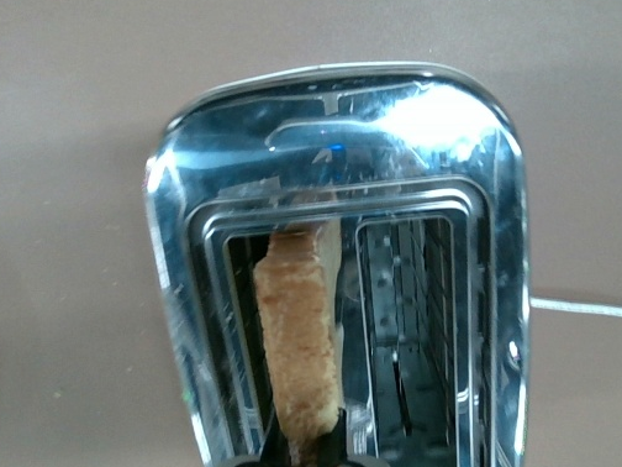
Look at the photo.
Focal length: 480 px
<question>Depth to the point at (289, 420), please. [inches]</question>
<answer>About 5.3 inches.</answer>
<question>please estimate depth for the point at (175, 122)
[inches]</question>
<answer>About 7.2 inches.</answer>
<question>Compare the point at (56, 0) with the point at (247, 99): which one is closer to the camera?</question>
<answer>The point at (247, 99).</answer>
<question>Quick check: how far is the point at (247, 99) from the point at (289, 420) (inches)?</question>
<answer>About 4.5 inches.</answer>
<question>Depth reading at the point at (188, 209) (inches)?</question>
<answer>About 7.3 inches.</answer>
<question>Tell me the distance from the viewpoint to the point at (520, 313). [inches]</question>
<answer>About 7.5 inches.</answer>
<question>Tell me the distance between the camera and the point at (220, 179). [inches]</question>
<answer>About 7.1 inches.</answer>
